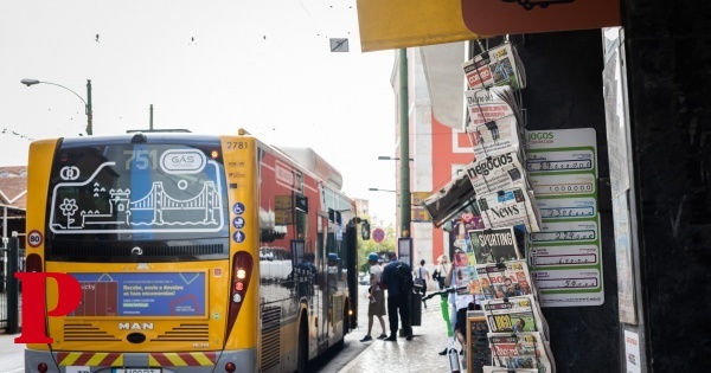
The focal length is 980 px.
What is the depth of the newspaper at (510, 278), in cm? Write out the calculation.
Edge pixels: (477, 279), (531, 279)
Physical size ≈ 34.0 cm
Apparent size = 531 - 477 = 54 px
Distance from the camera = focal length × physical size / apparent size = 980 × 34.0 / 54 = 617.0 cm
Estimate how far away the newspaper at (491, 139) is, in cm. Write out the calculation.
Edge pixels: (471, 142), (519, 132)
Physical size ≈ 30.9 cm
Apparent size = √((519 - 471)² + (142 - 132)²) = 49 px
Distance from the camera = focal length × physical size / apparent size = 980 × 30.9 / 49 = 618.0 cm
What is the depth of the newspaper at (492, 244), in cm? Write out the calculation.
Edge pixels: (470, 248), (517, 243)
Physical size ≈ 30.0 cm
Apparent size = √((517 - 470)² + (248 - 243)²) = 47 px
Distance from the camera = focal length × physical size / apparent size = 980 × 30.0 / 47 = 625.5 cm
